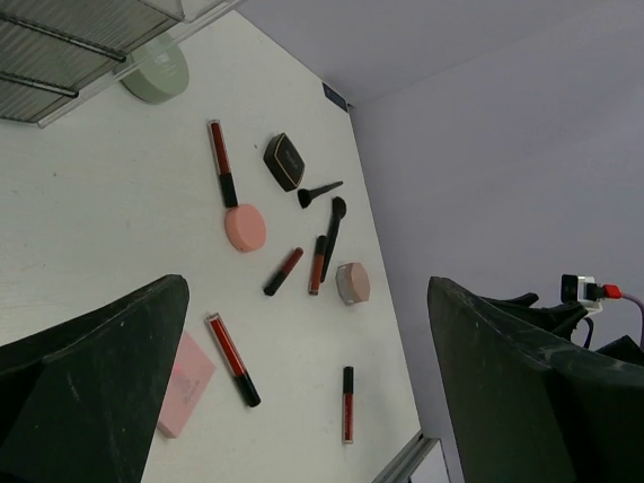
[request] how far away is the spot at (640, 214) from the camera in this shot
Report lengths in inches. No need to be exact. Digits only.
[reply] 30
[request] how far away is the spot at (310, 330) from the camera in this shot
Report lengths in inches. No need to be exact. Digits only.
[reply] 24
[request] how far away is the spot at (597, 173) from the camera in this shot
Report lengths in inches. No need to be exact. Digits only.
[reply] 31
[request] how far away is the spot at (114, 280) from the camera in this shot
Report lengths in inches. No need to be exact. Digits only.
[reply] 14
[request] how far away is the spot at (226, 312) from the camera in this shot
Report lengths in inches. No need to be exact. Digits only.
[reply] 18
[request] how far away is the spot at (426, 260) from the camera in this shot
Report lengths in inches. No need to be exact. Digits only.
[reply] 37
